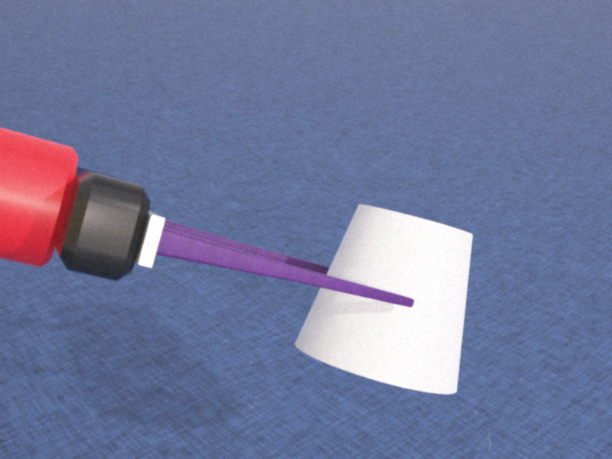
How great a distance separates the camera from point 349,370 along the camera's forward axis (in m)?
0.379

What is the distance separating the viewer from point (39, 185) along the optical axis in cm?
33.1

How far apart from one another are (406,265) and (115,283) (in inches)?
16.65

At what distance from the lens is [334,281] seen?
352 millimetres

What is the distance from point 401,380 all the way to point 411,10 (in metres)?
1.908

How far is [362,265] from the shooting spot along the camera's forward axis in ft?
1.285

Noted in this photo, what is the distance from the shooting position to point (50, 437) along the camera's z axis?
1.793 ft

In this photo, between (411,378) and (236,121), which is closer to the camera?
(411,378)

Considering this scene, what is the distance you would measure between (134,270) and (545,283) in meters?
0.398

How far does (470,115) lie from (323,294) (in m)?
0.942

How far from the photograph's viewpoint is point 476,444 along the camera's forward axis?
22.04 inches

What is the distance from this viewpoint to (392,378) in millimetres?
376

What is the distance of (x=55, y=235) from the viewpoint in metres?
0.337

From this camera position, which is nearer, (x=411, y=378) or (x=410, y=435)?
(x=411, y=378)

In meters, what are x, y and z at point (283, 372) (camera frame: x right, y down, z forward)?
(-0.018, 0.112, 0.626)

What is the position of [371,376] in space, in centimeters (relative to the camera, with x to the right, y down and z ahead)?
(3.1, 6.9, 37.6)

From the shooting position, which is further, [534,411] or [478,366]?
[478,366]
